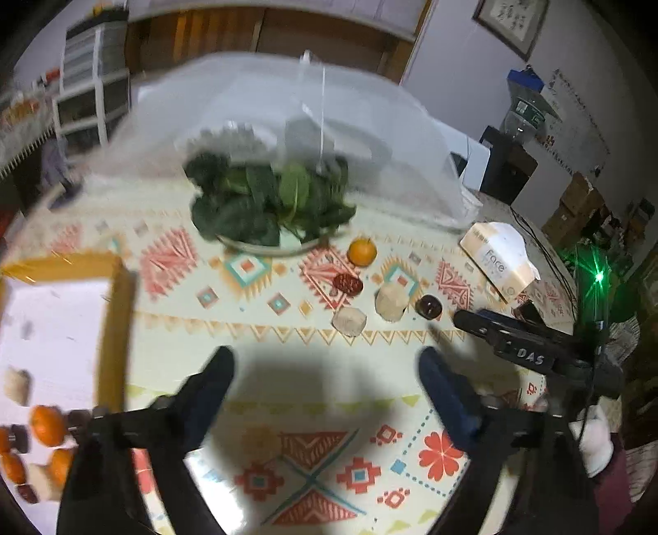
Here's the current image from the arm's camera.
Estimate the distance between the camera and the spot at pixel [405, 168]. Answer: 385 mm
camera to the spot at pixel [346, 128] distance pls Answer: 383 mm
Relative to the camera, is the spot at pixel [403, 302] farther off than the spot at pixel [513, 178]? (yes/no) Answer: no
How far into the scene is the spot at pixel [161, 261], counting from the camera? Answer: 233 mm
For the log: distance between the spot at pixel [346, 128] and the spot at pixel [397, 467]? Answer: 474 mm
